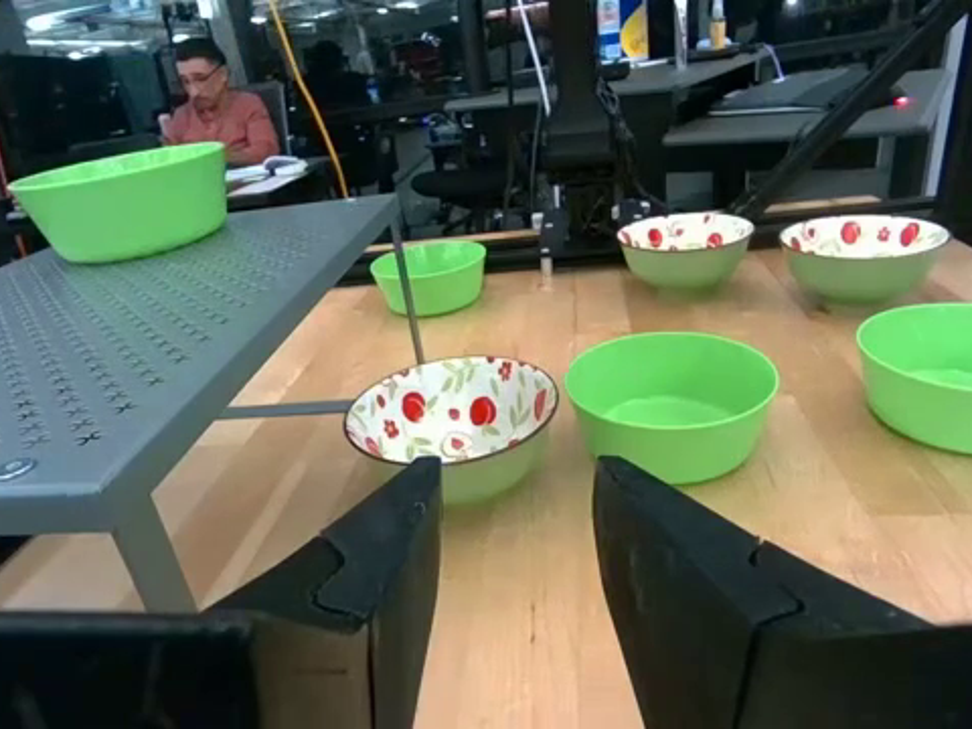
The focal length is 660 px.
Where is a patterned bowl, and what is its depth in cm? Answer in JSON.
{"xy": [462, 408], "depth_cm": 42.7}
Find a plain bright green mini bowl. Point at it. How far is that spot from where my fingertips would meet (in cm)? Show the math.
Where the fingertips would meet: at (522, 487), depth ≈ 11.0 cm
Plain bright green mini bowl: at (124, 205), depth ≈ 34.7 cm
Forward = object depth - fingertip depth = 34.7 - 11.0 = 23.7 cm
Right of the fingertips ≈ -18.9 cm
Down from the fingertips ≈ -10.8 cm
Distance = √(forward² + right² + down²) = √(23.7² + (-18.9)² + (-10.8)²) = 32.2 cm
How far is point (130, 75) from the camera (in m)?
2.717
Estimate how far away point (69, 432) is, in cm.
17.9
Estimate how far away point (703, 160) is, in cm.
106.7
